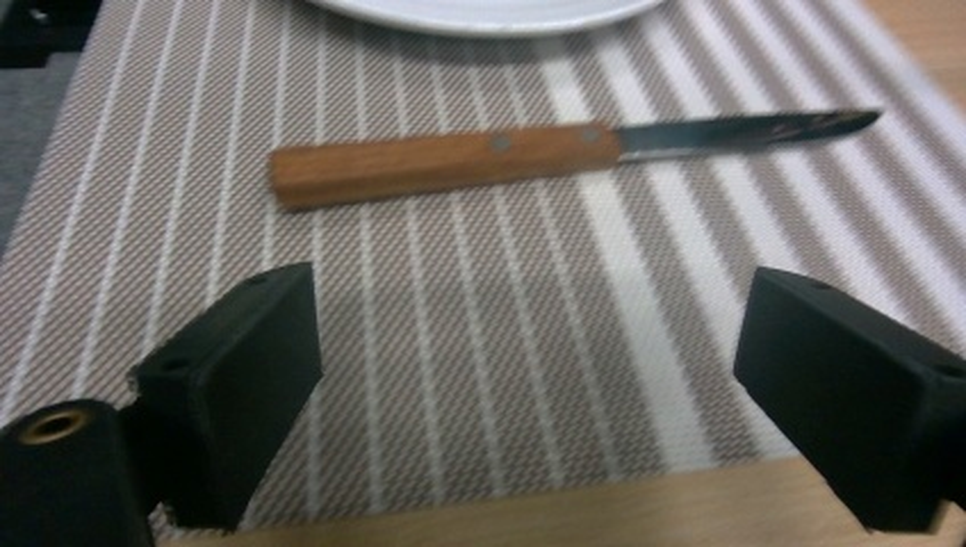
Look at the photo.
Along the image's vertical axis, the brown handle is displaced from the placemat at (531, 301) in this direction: up.
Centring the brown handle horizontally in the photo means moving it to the right.
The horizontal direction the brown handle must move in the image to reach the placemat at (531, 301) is right.
